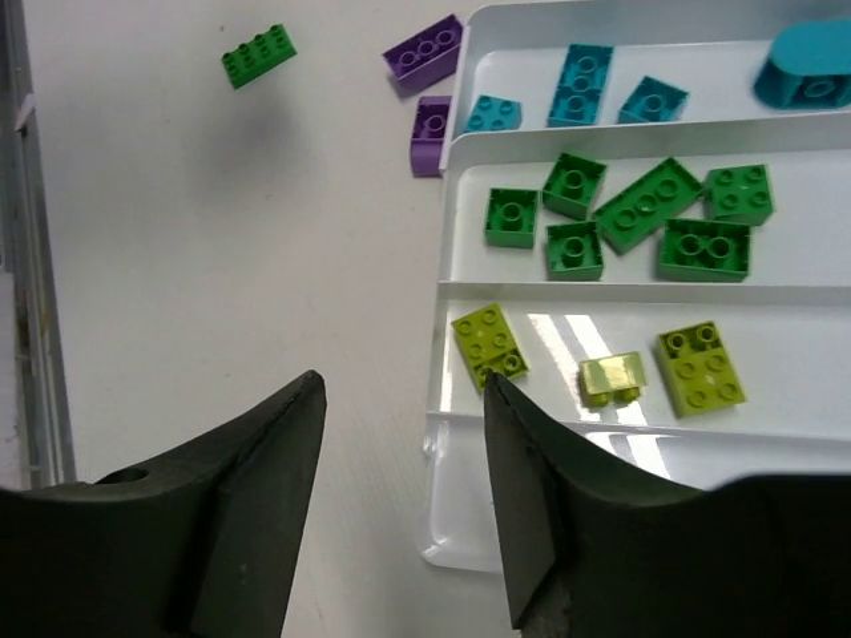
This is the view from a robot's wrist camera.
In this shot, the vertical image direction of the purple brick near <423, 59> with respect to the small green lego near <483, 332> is up.
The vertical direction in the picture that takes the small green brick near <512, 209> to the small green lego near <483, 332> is down.
